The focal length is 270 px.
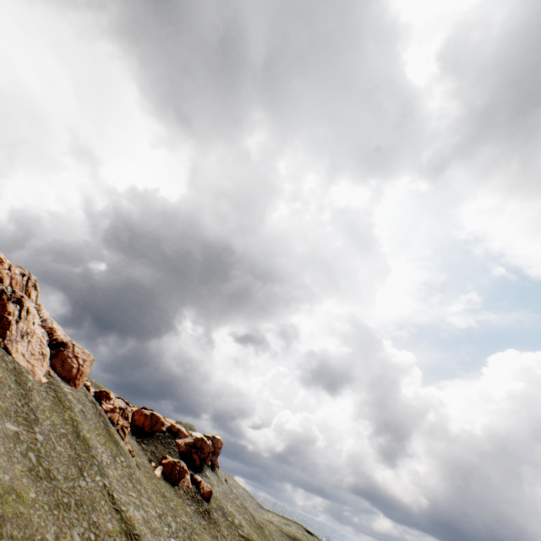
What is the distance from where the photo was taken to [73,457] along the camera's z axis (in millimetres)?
30828

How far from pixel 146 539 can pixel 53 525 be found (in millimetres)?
12124

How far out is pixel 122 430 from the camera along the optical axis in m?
48.5

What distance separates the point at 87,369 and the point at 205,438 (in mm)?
37406

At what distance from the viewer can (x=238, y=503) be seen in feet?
234

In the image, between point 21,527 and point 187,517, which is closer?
point 21,527

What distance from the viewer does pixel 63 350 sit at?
46.5 m

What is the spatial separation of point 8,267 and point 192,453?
187 ft

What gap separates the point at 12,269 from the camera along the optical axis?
5553 centimetres

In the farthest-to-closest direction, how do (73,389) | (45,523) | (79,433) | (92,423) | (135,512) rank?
(73,389) > (92,423) > (79,433) > (135,512) > (45,523)

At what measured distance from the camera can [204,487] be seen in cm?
5719

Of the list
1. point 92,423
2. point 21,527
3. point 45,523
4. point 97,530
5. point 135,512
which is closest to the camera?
point 21,527

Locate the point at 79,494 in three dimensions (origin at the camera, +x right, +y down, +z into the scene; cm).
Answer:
(-1960, 2297, 2769)

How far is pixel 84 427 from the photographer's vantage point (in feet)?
124

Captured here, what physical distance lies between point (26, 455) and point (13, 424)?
357 cm

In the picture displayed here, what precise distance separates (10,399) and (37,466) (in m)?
8.14

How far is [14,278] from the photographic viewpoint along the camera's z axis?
180ft

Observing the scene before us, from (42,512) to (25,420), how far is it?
10497mm

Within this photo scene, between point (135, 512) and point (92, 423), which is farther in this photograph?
point (92, 423)

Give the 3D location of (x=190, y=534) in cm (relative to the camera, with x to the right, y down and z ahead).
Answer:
(-1268, 4193, 4294)

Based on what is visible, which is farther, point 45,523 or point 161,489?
point 161,489

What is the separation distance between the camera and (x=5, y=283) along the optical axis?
172ft

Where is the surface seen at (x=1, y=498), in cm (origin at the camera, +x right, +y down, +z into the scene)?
(-1970, 1667, 1980)
